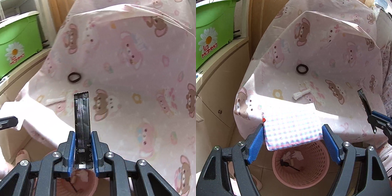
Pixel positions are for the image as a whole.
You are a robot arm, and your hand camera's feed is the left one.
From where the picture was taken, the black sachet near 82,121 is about 131 millimeters away.
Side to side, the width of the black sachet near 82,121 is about 19 millimeters.
